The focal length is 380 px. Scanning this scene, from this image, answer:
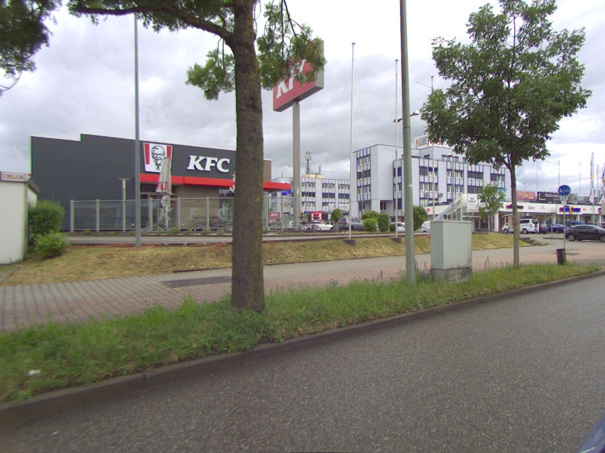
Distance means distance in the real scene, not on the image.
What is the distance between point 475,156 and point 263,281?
6.58 metres

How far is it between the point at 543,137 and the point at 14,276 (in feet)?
44.2

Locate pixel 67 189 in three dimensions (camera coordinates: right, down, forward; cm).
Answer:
(-1346, -207, 2227)

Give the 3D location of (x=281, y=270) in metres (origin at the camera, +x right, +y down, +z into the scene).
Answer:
(-0.58, 1.20, 10.74)

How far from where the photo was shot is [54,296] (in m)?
7.17

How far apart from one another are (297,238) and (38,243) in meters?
8.78

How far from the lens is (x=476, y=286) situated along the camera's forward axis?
744 centimetres

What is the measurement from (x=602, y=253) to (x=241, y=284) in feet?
58.3

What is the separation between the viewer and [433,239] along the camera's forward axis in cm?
794

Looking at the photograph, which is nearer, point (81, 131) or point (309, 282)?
point (309, 282)

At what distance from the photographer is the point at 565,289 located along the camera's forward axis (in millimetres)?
8074

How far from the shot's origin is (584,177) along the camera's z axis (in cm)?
6457

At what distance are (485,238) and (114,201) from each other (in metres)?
22.3

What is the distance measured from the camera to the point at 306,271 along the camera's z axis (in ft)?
34.9

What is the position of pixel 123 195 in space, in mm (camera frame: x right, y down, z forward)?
(-9434, -1595, 20394)

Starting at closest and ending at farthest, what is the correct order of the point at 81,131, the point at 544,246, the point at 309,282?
the point at 309,282
the point at 544,246
the point at 81,131

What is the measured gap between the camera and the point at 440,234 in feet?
25.5

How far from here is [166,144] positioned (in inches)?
979

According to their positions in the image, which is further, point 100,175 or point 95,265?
point 100,175

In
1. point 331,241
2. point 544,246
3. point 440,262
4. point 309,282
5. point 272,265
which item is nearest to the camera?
point 440,262

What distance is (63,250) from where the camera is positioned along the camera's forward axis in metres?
12.2

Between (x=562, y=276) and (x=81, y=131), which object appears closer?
(x=562, y=276)

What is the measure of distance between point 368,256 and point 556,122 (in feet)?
25.0
